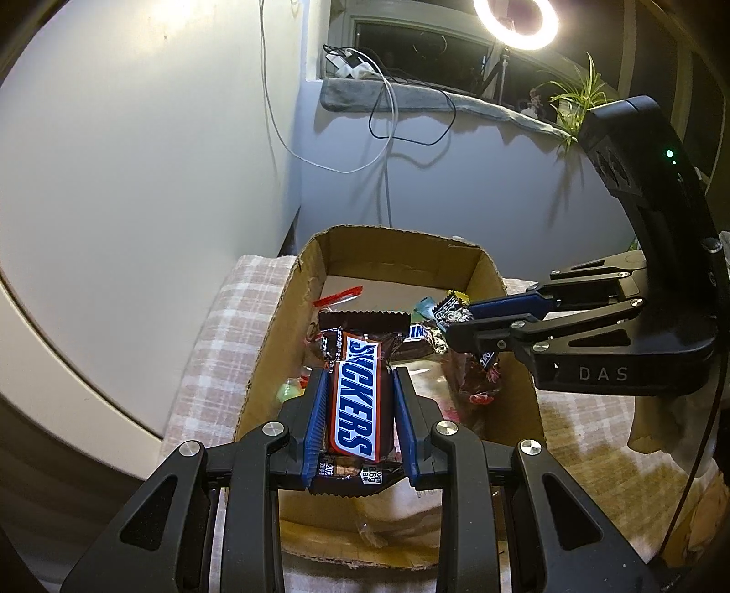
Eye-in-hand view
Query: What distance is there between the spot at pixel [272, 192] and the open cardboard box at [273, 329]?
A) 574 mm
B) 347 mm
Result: B
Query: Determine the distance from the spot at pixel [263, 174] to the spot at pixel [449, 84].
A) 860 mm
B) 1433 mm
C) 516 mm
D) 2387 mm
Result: A
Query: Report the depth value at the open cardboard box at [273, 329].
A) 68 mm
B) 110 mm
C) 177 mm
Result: C
